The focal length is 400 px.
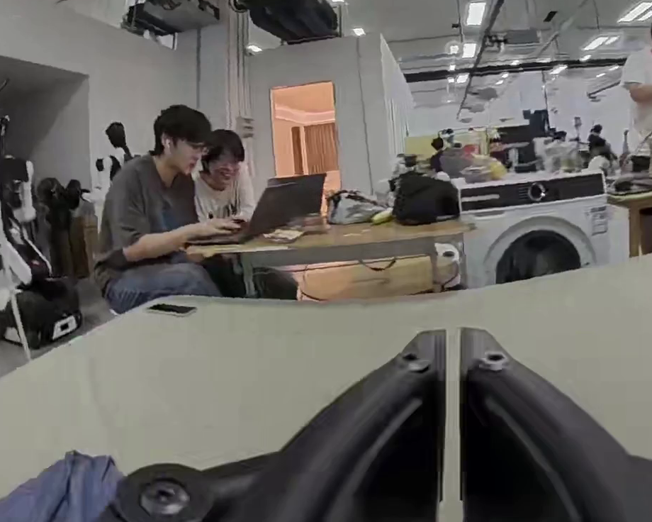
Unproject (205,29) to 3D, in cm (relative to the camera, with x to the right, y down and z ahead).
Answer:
(-214.8, -348.6, 568.6)

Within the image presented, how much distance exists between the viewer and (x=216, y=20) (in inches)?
215.73

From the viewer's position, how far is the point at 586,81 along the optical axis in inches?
263.73

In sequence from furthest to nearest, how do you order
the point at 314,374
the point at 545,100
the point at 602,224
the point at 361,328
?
the point at 545,100
the point at 602,224
the point at 361,328
the point at 314,374

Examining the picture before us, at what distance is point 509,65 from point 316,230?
775.4cm

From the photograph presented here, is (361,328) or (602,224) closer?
(361,328)

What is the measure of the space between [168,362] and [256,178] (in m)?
5.897

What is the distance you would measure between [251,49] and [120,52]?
2.405 meters

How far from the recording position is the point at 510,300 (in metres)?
1.004

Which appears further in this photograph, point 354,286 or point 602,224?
point 354,286

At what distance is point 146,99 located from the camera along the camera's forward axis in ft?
16.970

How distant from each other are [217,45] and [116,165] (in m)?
3.271

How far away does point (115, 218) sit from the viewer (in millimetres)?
1440

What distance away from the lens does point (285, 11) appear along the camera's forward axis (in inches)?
194.19

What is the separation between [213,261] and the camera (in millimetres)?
1571

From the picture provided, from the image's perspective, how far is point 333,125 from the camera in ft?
20.393

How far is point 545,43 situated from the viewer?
6.850 meters

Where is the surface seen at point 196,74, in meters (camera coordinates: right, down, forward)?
(-2.205, -2.760, 5.867)

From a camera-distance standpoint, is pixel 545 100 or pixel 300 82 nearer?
pixel 300 82

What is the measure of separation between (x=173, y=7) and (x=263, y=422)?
5.827 metres

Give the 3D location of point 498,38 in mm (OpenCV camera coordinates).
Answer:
(3434, -4550, 6854)

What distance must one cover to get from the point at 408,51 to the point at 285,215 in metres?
7.553

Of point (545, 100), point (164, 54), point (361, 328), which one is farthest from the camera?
point (545, 100)
